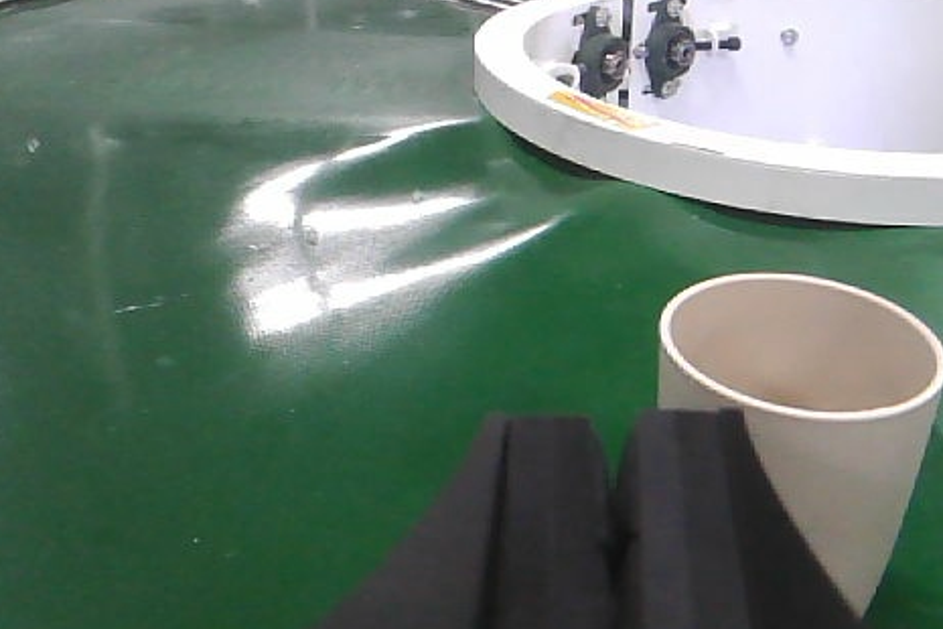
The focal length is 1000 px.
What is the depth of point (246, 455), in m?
0.37
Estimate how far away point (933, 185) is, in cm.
57.1
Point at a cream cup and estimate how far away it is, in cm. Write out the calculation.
Position in the image: (836, 461)
Edge pixels: (712, 280), (911, 491)
Size in the image = √((911 − 712)² + (491 − 280)²) = 290 px
Physical size ≈ 8.1 cm
Depth = focal length × physical size ÷ size in the image = 1000 × 8.1 ÷ 290 = 27.9 cm
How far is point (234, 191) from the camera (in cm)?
59.2
